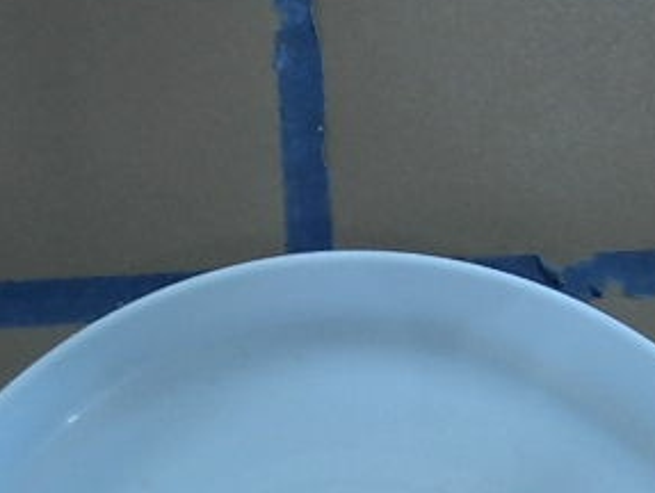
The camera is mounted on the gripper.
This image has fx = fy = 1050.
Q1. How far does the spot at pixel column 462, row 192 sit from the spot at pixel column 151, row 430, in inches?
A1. That's roughly 3 in.

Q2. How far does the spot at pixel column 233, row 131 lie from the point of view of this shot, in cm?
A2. That's 22 cm.

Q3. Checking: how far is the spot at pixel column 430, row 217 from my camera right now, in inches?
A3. The spot at pixel column 430, row 217 sits about 9 in away.

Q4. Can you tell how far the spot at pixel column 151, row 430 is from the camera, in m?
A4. I'd say 0.20 m.

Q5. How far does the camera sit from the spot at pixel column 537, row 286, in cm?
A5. Around 20 cm.

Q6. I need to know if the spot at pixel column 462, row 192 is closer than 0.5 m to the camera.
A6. yes

